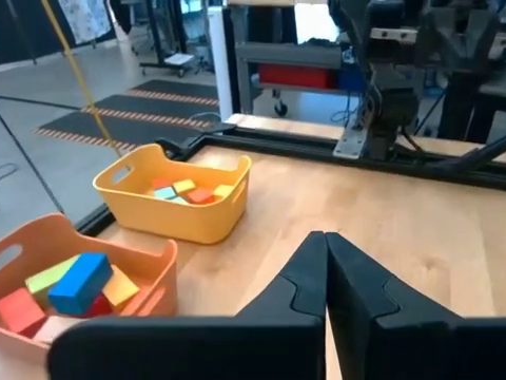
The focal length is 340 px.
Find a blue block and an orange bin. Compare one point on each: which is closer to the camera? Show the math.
Blue block: at (74, 291), depth ≈ 33.6 cm
Orange bin: at (200, 223), depth ≈ 44.6 cm
Comparison: 33.6 < 44.6
Closer to the camera: blue block
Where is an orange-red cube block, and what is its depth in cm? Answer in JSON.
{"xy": [22, 316], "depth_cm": 34.8}
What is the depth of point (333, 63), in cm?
225.5
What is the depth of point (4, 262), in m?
0.379
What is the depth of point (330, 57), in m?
2.245
